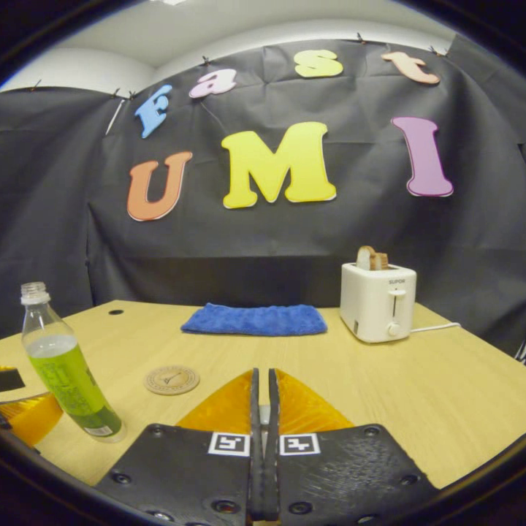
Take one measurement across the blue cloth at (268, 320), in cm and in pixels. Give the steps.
Physical span: about 34.3 cm
Edge pixels: (189, 319), (324, 321)
Span in pixels = sqrt((324 - 189)^2 + (321 - 319)^2) = 135 px
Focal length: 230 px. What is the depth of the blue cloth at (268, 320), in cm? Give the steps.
Distance from the camera = focal length * physical span / span in pixels = 230 * 34.3 / 135 = 58.4 cm
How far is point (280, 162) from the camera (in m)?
0.66
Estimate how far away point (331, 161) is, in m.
0.61
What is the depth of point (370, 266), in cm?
49.1
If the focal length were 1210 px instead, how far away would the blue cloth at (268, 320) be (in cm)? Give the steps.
Distance from the camera = focal length * physical span / span in pixels = 1210 * 34.3 / 135 = 307.4 cm
